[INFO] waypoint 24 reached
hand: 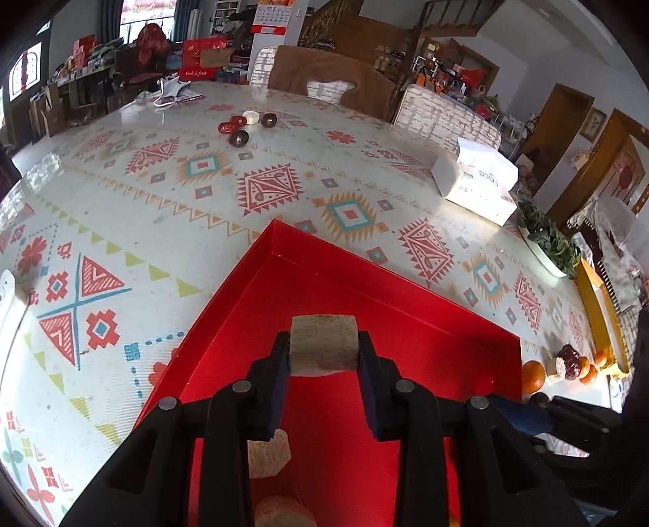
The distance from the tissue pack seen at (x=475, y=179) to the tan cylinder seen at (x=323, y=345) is 35 centimeters.
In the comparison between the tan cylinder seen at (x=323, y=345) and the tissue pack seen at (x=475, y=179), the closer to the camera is the tan cylinder.
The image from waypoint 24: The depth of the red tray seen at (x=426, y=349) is 18 centimeters.
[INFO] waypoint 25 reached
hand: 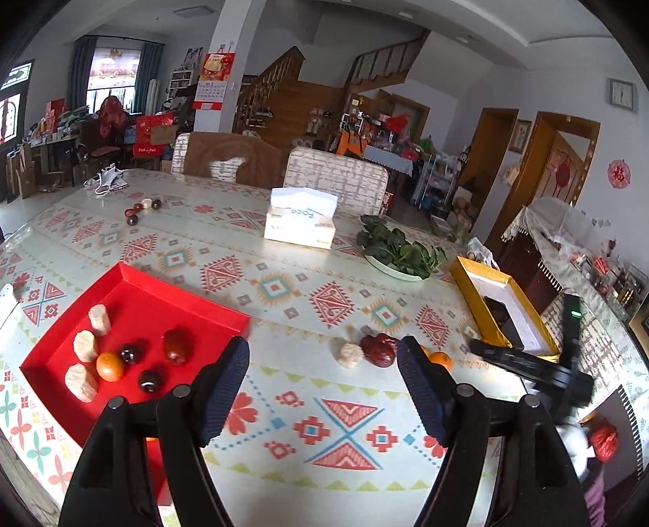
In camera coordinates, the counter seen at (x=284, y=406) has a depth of 24 centimeters.
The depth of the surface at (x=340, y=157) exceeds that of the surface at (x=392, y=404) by 65 centimeters.
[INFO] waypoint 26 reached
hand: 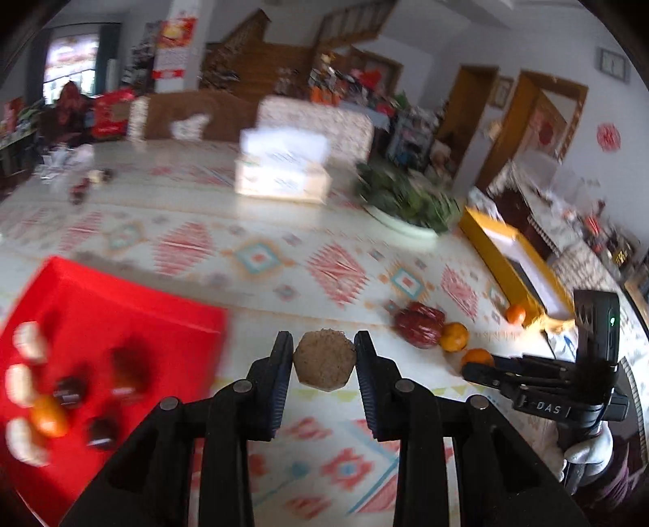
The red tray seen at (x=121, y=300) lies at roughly 17 centimeters from the camera.
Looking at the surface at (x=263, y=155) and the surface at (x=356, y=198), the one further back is the surface at (x=356, y=198).
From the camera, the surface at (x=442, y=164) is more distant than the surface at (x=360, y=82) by 68 centimeters.
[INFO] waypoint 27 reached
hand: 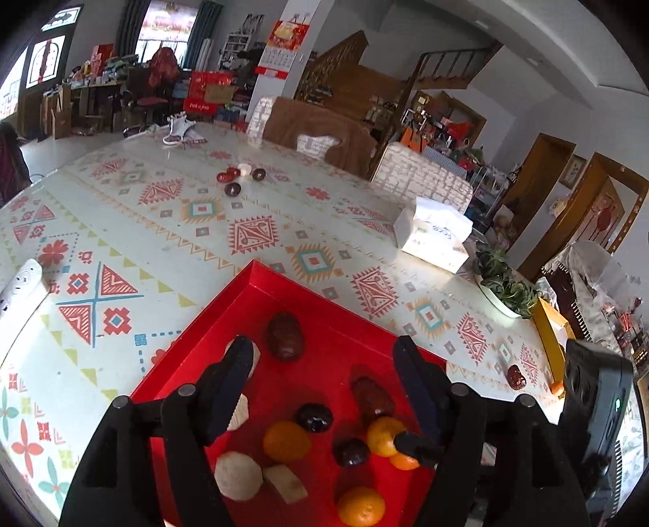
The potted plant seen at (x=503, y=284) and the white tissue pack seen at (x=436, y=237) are 21 centimeters apart.
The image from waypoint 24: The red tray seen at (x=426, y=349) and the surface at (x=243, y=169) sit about 26 centimeters from each other.
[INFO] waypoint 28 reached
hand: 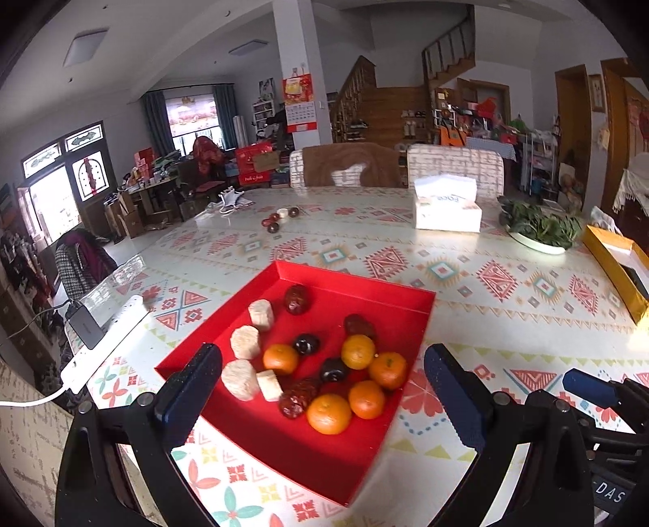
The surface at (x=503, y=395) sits 6 centimeters from the camera.
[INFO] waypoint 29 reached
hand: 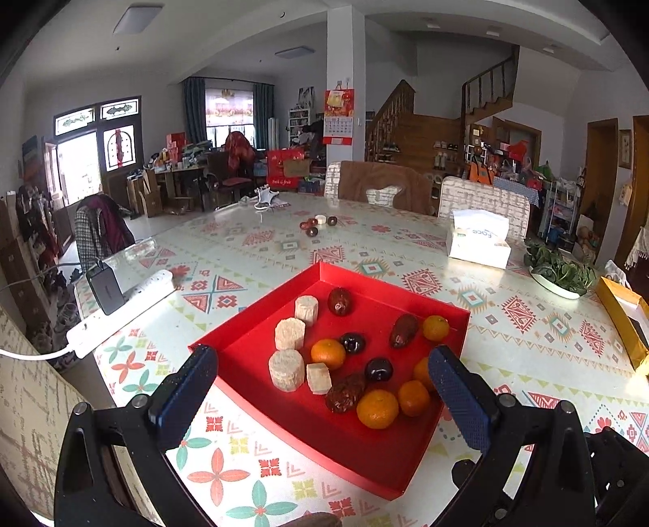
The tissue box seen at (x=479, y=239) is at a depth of 44 centimeters.
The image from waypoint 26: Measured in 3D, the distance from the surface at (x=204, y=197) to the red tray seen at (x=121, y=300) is 22 centimeters.
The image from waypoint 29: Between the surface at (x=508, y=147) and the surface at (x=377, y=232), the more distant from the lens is the surface at (x=508, y=147).
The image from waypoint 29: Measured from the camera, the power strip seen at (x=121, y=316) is 28 centimeters away.
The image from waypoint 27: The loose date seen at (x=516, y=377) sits 28 centimeters from the camera.
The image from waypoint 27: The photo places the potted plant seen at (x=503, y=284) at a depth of 44 centimeters.
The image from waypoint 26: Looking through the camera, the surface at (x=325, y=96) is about 207 centimeters away.
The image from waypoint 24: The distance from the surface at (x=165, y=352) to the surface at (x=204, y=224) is 12 centimeters.
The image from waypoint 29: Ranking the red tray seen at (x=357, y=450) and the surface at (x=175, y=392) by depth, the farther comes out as the red tray seen at (x=357, y=450).
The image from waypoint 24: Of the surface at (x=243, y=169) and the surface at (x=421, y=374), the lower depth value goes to the surface at (x=421, y=374).
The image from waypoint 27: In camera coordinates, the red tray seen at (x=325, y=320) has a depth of 25 centimeters.
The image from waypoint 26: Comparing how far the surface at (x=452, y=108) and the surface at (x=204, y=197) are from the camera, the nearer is the surface at (x=204, y=197).
